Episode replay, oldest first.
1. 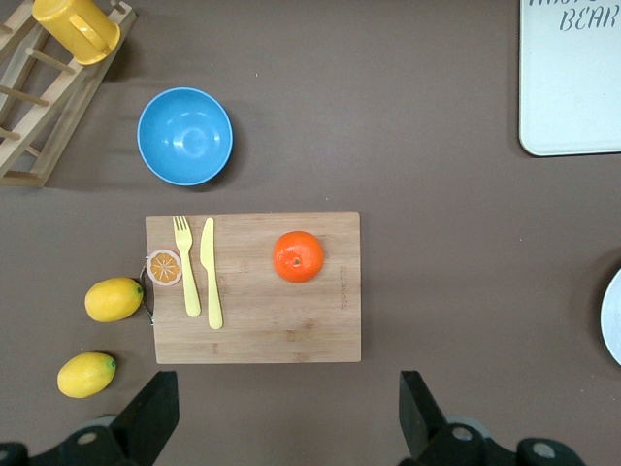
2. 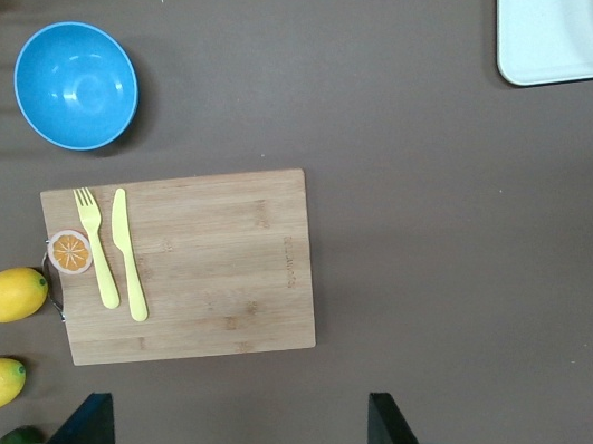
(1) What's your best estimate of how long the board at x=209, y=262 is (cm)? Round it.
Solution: 34 cm.
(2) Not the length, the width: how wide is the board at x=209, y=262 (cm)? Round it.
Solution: 24 cm.
